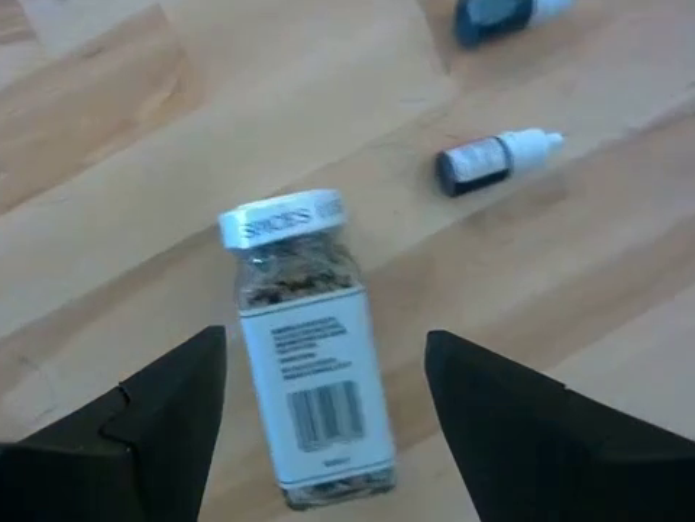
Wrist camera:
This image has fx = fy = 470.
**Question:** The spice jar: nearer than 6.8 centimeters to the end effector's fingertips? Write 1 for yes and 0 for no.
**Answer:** 1

